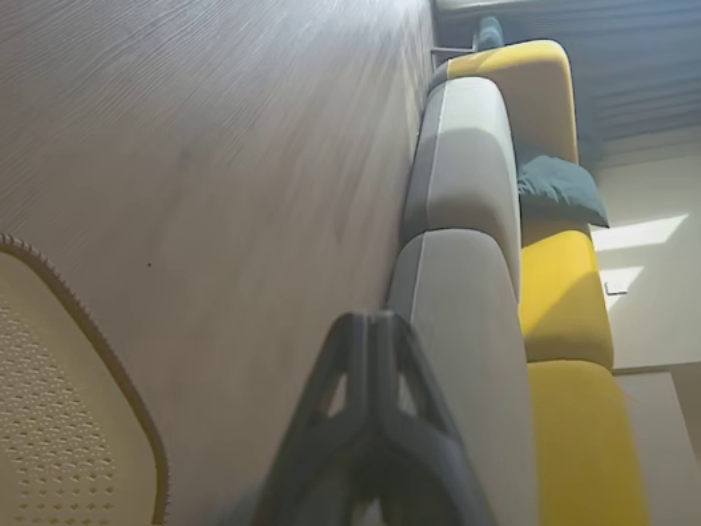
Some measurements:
1. Check which of the spot at (550, 153) and the spot at (165, 191) is farther from the camera.
spot at (550, 153)
2. How much distance lies between the spot at (550, 153) and the spot at (353, 282), point to point in m? Leave out the unit.
1.69
3. How far is it from the spot at (542, 247) over to the spot at (418, 264) in m? Leave out the unit.
0.97
